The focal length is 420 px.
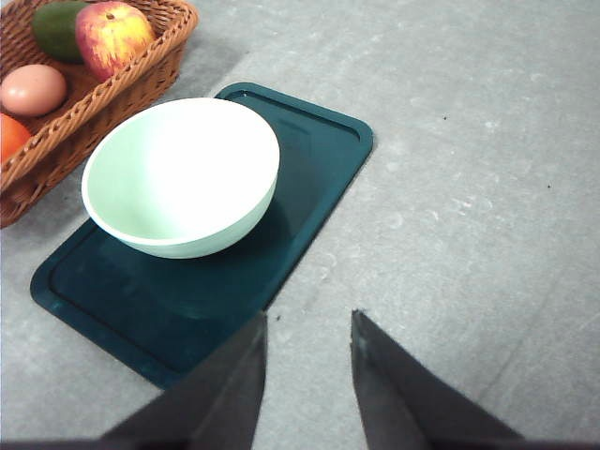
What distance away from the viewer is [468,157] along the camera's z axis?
14.34 inches

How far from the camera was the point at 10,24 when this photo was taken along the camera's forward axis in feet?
1.361

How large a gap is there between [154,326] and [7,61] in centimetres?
33.8

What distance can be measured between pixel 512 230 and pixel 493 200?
0.097 ft

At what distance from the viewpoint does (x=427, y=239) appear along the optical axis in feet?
1.052

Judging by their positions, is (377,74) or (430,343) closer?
(430,343)

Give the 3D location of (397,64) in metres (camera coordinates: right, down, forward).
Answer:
(0.093, -0.165, 0.440)

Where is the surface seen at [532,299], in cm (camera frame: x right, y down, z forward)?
(15.3, 5.2, 29.1)

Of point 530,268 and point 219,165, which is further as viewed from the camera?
point 219,165

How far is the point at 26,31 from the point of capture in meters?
0.429

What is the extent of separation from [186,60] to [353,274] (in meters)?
0.310

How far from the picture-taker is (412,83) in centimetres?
42.1

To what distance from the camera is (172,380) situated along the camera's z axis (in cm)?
26.3

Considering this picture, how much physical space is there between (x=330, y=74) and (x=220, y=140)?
16.4 centimetres

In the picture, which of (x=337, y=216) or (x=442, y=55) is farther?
(x=442, y=55)

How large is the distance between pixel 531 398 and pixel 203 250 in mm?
222

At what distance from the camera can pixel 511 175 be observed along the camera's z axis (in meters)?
0.351

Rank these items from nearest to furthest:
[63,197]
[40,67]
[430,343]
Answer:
[430,343] → [63,197] → [40,67]

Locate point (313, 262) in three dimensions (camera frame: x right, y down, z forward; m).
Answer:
(0.004, 0.028, 0.315)

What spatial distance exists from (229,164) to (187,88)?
0.147 m

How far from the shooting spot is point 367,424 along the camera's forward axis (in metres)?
0.103

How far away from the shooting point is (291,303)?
29.7 cm

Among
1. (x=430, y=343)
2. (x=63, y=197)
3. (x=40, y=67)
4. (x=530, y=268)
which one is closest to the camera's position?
(x=430, y=343)
